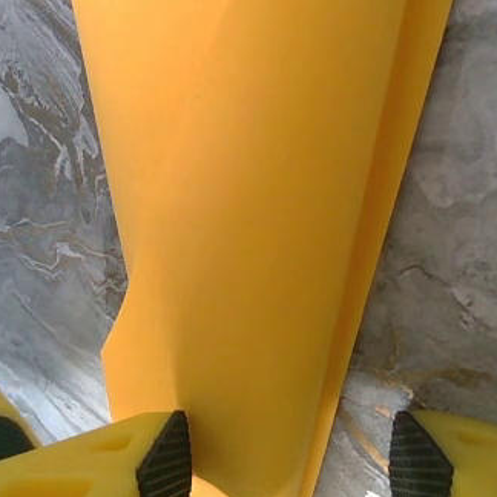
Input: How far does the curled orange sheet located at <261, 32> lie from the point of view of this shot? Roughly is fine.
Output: 8 cm
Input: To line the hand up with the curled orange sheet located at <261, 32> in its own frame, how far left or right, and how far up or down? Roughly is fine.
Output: left by 1 cm / up by 6 cm
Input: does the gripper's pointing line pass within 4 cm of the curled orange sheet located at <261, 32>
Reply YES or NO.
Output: NO
